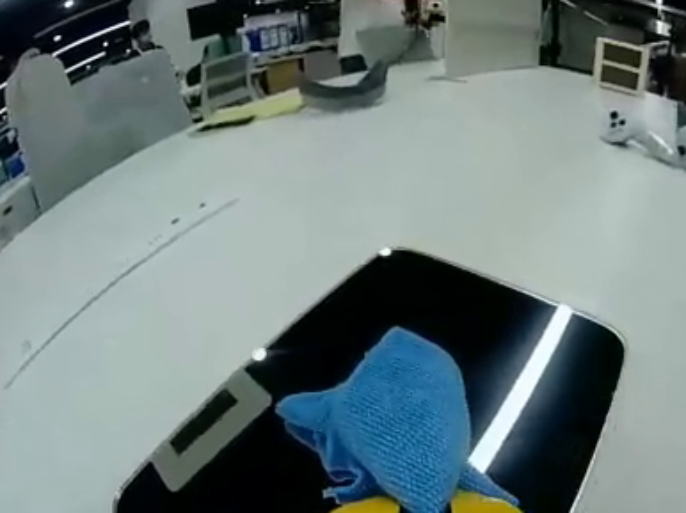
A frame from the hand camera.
What's the depth to the blue cleaning cloth located at 397,412? Reply in plain English.
Answer:
Depth: 10.9 centimeters.
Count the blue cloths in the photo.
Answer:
One
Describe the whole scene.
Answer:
A gripper with yellow tips is at the bottom of the view, with a blue cloth over a flat, glossy black panel on a wide white table. Farther back on the table are a dark curved item, something yellow and a white game controller. Behind it is an indoor workspace with partitions, a chair and ceiling lights.
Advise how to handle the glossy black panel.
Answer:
Wipe its surface gently with a soft cloth and avoid pressing hard, so it doesn't get scratched.
